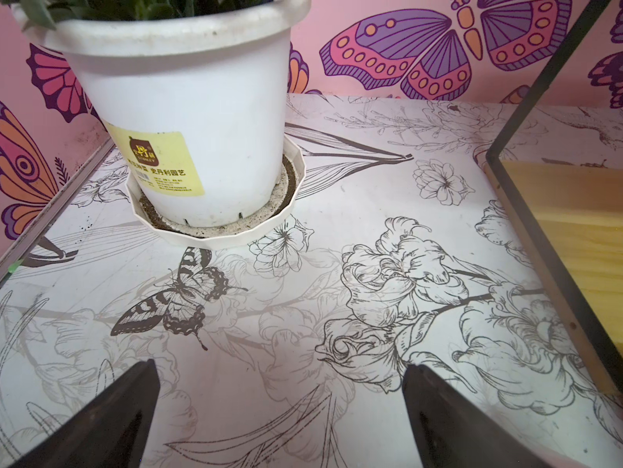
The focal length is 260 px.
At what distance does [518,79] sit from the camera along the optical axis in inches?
15.67

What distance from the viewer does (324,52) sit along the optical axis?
37.0cm

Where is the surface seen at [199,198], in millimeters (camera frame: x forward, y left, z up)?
(182, 82, 24)

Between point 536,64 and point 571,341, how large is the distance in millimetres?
366

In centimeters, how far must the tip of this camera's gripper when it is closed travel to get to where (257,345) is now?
7.7

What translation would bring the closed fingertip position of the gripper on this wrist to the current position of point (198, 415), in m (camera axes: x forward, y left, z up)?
(0.045, 0.052, -0.045)

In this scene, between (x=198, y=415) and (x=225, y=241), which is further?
(x=225, y=241)

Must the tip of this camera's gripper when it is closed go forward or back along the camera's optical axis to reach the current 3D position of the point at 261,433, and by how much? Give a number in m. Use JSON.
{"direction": "forward", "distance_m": 0.044}

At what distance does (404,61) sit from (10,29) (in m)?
0.454

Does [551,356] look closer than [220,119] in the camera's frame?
No

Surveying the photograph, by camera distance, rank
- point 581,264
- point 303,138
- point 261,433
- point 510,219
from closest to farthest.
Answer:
point 261,433 → point 581,264 → point 510,219 → point 303,138

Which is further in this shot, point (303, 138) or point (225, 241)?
point (303, 138)

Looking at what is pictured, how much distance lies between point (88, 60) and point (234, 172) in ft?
0.301

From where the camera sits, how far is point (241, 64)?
0.127 meters

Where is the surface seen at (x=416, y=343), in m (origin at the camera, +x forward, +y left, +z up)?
(0.179, -0.066, -0.066)

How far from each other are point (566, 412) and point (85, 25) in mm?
295

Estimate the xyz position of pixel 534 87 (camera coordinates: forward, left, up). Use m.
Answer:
(0.239, -0.183, 0.114)

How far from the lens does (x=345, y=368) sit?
16.4 cm

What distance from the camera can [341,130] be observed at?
0.325m

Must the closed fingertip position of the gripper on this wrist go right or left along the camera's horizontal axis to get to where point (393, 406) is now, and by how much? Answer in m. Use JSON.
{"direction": "right", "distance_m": 0.056}

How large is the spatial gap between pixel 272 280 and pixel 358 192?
0.123 meters

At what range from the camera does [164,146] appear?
0.146 metres

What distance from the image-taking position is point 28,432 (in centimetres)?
12.5

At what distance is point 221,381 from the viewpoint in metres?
0.151

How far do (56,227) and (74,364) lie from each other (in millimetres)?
124

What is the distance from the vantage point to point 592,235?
23.6 centimetres

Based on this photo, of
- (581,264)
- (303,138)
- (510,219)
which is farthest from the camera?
(303,138)
